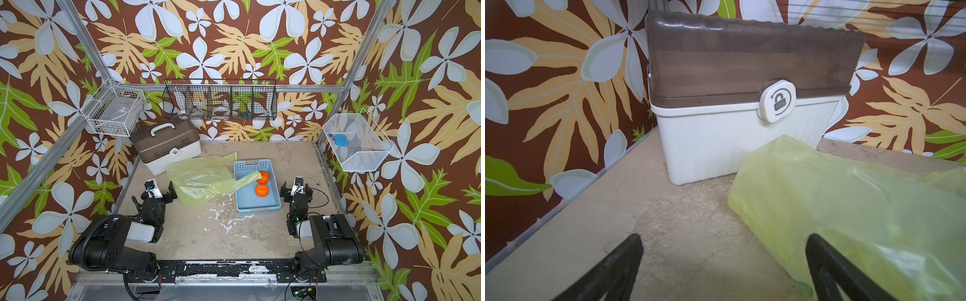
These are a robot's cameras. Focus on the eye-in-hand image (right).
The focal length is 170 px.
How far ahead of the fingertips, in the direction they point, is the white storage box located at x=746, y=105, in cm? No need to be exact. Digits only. 16
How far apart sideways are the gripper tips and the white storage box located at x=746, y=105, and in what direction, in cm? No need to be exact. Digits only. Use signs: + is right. 3
